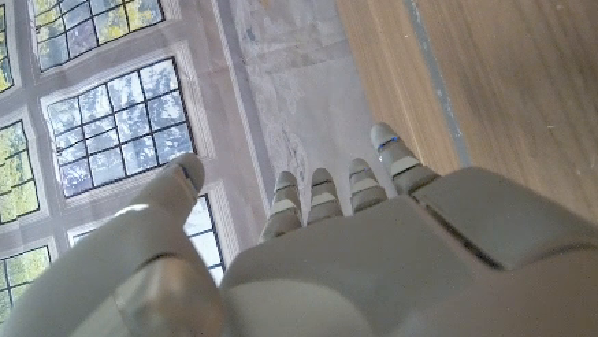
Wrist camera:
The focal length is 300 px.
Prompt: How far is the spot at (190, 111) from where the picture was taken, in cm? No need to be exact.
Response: about 51 centimetres

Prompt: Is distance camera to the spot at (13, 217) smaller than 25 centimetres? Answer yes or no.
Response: no

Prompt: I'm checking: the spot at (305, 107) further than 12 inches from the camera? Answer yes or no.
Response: yes

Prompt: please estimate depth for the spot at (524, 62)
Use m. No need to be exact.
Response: about 0.16 metres

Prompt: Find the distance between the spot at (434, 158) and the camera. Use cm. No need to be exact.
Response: about 31 centimetres

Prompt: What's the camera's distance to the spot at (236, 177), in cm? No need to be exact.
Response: about 51 centimetres

